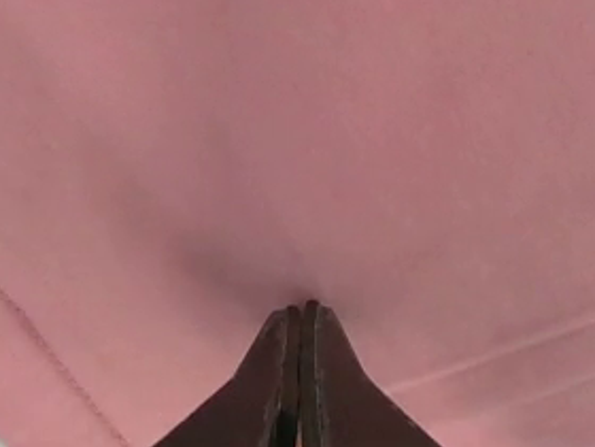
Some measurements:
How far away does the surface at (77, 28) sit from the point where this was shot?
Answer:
Around 0.132 meters
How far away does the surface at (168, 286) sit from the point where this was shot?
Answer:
Around 0.155 meters
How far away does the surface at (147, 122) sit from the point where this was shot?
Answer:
Around 0.138 meters
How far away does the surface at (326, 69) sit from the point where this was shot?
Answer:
Around 0.130 meters
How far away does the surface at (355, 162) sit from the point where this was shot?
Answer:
Around 0.137 meters
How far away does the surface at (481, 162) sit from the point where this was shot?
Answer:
Around 0.135 meters
